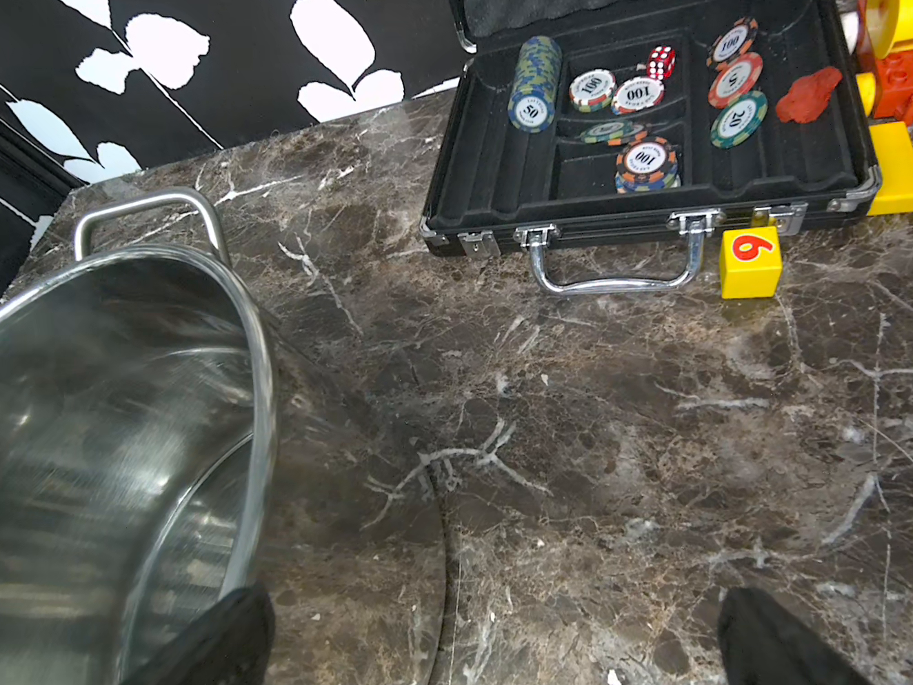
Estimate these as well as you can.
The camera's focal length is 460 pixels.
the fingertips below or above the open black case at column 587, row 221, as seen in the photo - below
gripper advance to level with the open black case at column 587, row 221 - 0.242 metres
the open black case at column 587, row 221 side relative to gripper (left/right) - right
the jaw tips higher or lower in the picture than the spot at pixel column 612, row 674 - higher
